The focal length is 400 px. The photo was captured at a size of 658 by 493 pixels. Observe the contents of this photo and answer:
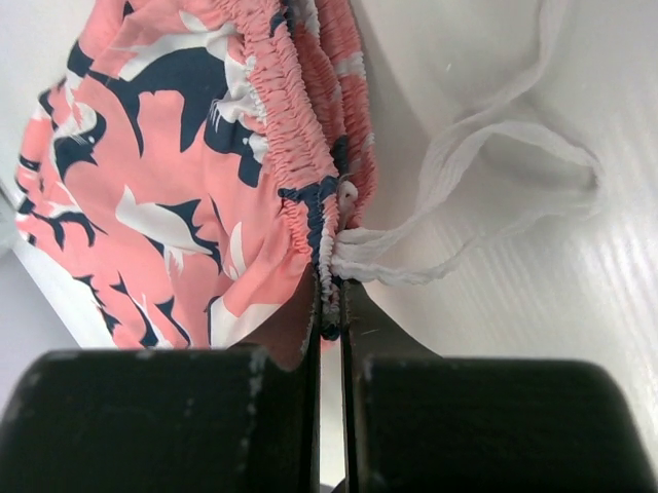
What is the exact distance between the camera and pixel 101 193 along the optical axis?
0.304m

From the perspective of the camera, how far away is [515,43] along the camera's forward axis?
0.143m

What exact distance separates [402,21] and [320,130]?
0.186 feet

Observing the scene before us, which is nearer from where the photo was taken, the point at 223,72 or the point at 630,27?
the point at 630,27

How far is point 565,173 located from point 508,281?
0.054m

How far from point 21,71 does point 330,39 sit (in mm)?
367

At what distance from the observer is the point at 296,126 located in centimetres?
16.2

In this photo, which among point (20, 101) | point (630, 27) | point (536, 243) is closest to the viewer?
point (630, 27)

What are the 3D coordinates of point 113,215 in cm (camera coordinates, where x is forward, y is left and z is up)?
(30.5, 16.8, 3.0)

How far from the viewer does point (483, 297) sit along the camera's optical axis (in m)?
0.190

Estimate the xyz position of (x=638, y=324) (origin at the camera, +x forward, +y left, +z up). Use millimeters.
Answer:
(157, -123, -28)

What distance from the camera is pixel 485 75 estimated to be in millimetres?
152

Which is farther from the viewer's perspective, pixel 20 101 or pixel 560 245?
pixel 20 101

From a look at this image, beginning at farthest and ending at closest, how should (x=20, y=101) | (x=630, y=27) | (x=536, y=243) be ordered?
(x=20, y=101), (x=536, y=243), (x=630, y=27)

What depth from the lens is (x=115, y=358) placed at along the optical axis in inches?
1.50

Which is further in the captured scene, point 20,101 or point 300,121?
point 20,101

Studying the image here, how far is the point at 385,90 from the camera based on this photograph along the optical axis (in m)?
0.177

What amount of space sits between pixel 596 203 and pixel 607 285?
34 mm

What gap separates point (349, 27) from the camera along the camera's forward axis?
16.2cm

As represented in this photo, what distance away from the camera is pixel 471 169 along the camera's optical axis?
6.70 inches

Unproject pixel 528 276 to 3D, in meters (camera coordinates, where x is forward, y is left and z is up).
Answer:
(0.173, -0.086, -0.010)
